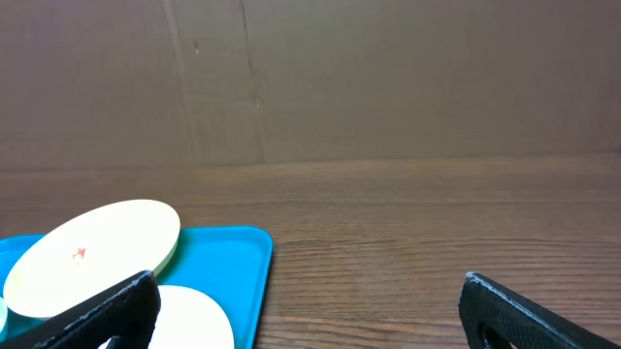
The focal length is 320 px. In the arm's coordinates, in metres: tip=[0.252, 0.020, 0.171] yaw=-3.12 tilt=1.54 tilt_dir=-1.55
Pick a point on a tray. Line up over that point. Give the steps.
Tray: at (218, 265)
Where the gripper would land: below the picture
Error right in the picture ≈ -0.122 m
Error up in the picture ≈ 0.218 m
Picture right, in the arm's axes = (cos(yaw), sin(yaw)) = (cos(-3.12), sin(-3.12)) = (-1.000, -0.022)
Picture up, in the arm's axes = (-sin(yaw), cos(yaw)) = (0.022, -1.000)
Move = error right · picture right + error up · picture up = -0.122 · (-1.000, -0.022) + 0.218 · (0.022, -1.000) = (0.127, -0.215) m
Goal = tip + move = (0.252, 0.020) + (0.127, -0.215) = (0.379, -0.195) m
Length of the move = √(0.127² + (-0.215)²) = 0.250 m
Already lined up (within 0.02 m)? 0.250 ≥ 0.02, so no
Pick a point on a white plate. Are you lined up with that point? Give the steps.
White plate: at (114, 241)
Where the gripper would land: below the picture
Error right in the picture ≈ -0.271 m
Error up in the picture ≈ 0.261 m
Picture right, in the arm's axes = (cos(yaw), sin(yaw)) = (cos(-3.12), sin(-3.12)) = (-1.000, -0.022)
Picture up, in the arm's axes = (-sin(yaw), cos(yaw)) = (0.022, -1.000)
Move = error right · picture right + error up · picture up = -0.271 · (-1.000, -0.022) + 0.261 · (0.022, -1.000) = (0.277, -0.255) m
Goal = tip + move = (0.252, 0.020) + (0.277, -0.255) = (0.529, -0.235) m
Length of the move = √(0.277² + (-0.255)²) = 0.377 m
Lined up (within 0.02 m)? 0.377 ≥ 0.02, so no
